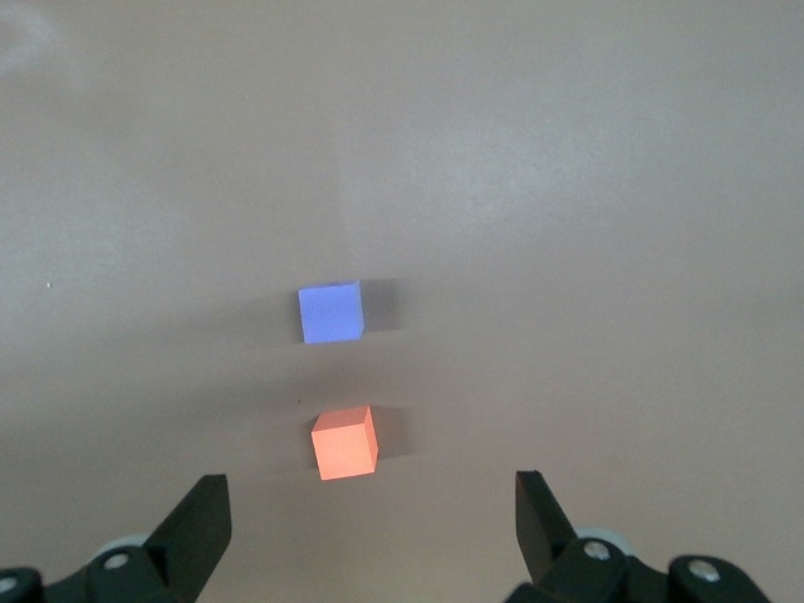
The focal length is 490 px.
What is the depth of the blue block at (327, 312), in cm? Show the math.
Real span ≈ 6.5 cm
Edges: (302, 315), (362, 309)
Span in pixels = sqrt((362 - 302)^2 + (315 - 309)^2) = 60 px
Distance = focal length * real span / span in pixels = 490 * 6.5 / 60 = 53.1 cm
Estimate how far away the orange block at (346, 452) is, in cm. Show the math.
Real span ≈ 7.5 cm
Edges: (338, 411), (351, 475)
Span in pixels = sqrt((351 - 338)^2 + (475 - 411)^2) = 65 px
Distance = focal length * real span / span in pixels = 490 * 7.5 / 65 = 56.5 cm
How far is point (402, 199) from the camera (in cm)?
56.2
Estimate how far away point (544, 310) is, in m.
0.578
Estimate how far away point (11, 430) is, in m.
0.616
